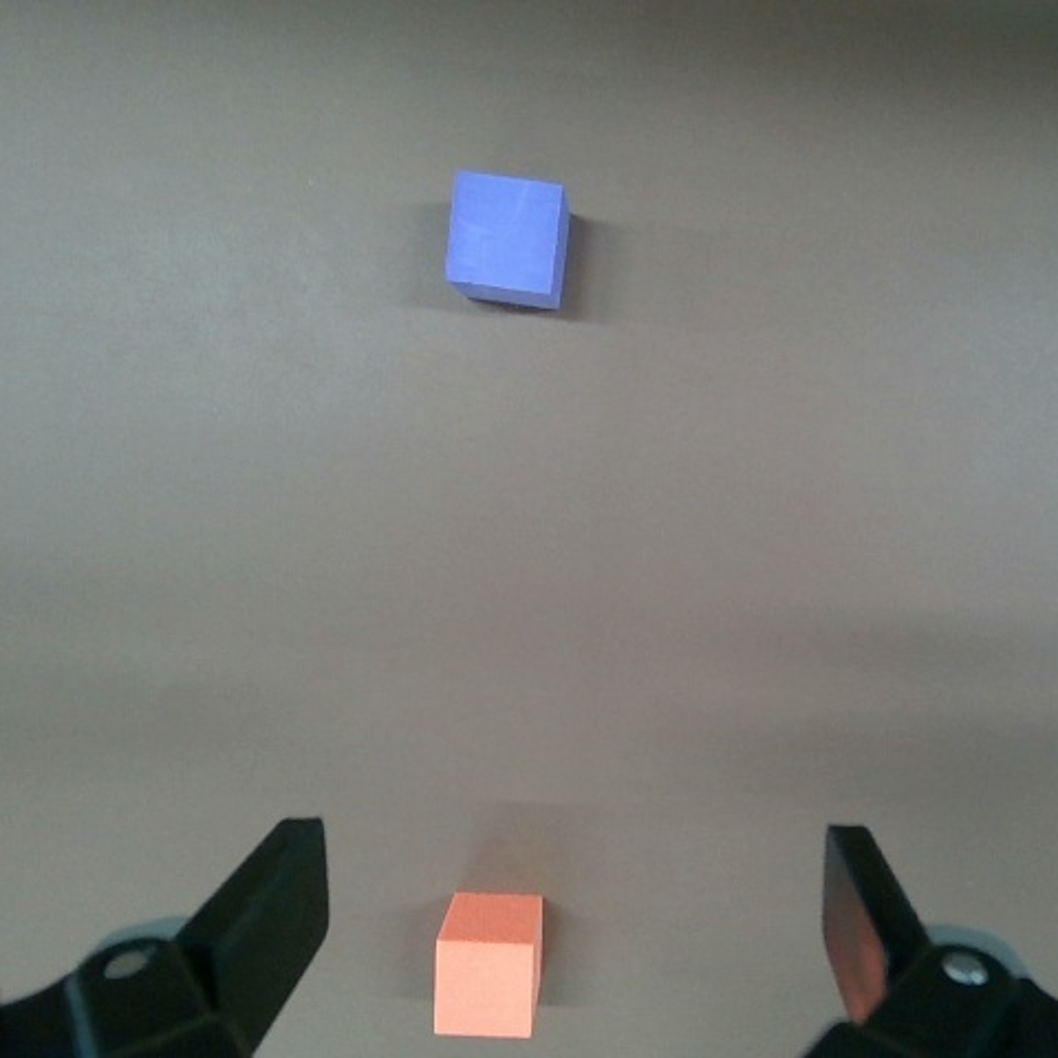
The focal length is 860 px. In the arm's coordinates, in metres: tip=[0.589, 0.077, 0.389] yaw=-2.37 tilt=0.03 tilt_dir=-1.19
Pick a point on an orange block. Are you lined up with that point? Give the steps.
Orange block: at (490, 935)
Going straight down, the gripper lands at: (611, 571)
Offset right in the image ≈ -0.078 m
Offset up in the image ≈ -0.225 m
Image right, in the arm's axes = (cos(yaw), sin(yaw)) = (cos(-2.37), sin(-2.37)) = (-0.717, -0.697)
Image up, in the arm's axes = (-sin(yaw), cos(yaw)) = (0.697, -0.717)
Move = offset right × image right + offset up × image up = -0.078 × (-0.717, -0.697) + (-0.225) × (0.697, -0.717) = (-0.101, 0.216) m
New position = tip + move = (0.589, 0.077) + (-0.101, 0.216) = (0.488, 0.293) m
Length of the move = √((-0.101)² + 0.216²) = 0.238 m
Lined up (within 0.02 m)? 0.238 ≥ 0.02, so no
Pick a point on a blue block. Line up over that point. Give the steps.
Blue block: at (510, 221)
Going straight down, the gripper lands at: (611, 571)
Offset right in the image ≈ -0.051 m
Offset up in the image ≈ 0.204 m
Image right, in the arm's axes = (cos(yaw), sin(yaw)) = (cos(-2.37), sin(-2.37)) = (-0.717, -0.697)
Image up, in the arm's axes = (-sin(yaw), cos(yaw)) = (0.697, -0.717)
Move = offset right × image right + offset up × image up = -0.051 × (-0.717, -0.697) + 0.204 × (0.697, -0.717) = (0.179, -0.111) m
New position = tip + move = (0.589, 0.077) + (0.179, -0.111) = (0.768, -0.034) m
Length of the move = √(0.179² + (-0.111)²) = 0.211 m
Lined up before moving (within 0.02 m)? 0.211 ≥ 0.02, so no
